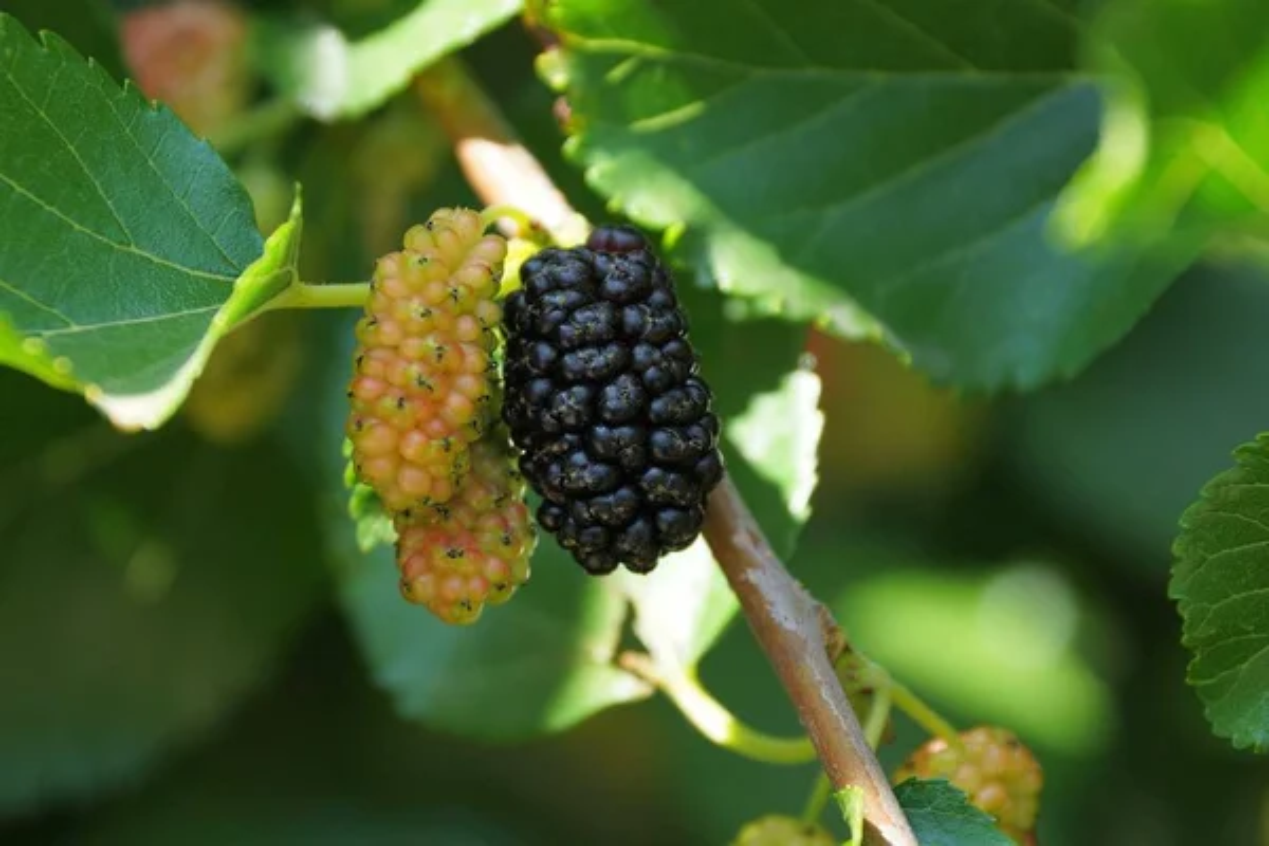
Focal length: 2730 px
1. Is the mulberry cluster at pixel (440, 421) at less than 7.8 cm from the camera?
No
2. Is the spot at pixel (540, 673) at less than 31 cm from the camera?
Yes
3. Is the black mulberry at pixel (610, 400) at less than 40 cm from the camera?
Yes
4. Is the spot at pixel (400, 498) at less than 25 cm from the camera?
Yes
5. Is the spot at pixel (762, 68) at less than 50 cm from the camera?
Yes
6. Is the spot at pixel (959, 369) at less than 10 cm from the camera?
No
